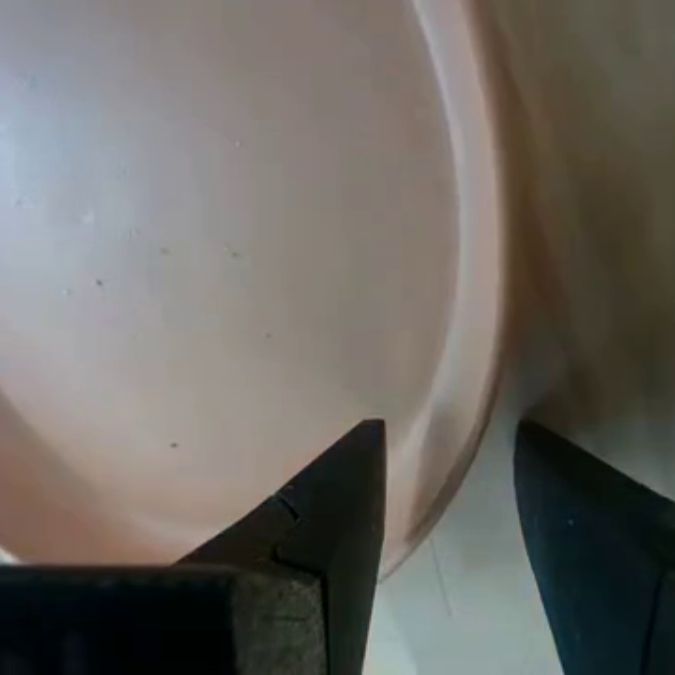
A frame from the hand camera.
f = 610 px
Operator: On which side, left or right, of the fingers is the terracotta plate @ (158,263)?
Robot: left
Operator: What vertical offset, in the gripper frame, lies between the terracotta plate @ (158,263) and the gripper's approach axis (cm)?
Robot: 3 up
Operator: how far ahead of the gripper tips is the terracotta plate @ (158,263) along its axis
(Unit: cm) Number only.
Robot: 2
